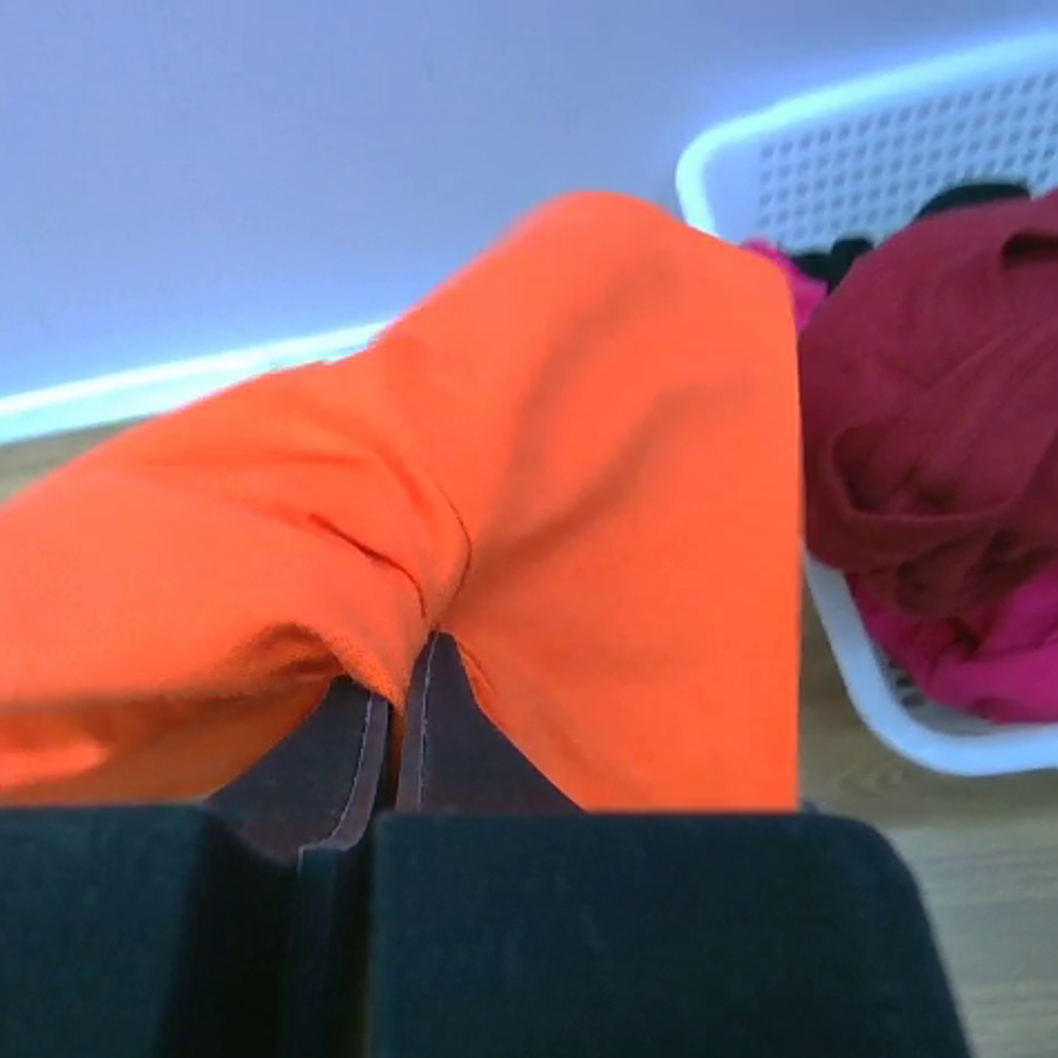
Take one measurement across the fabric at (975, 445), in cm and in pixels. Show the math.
Physical span ≈ 14.4 cm
Opposite edges: (975, 210), (975, 609)
Span in the image = 609 − 210 = 399 px
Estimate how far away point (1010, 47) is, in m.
0.45
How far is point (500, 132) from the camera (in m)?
0.47
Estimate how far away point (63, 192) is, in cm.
48.7
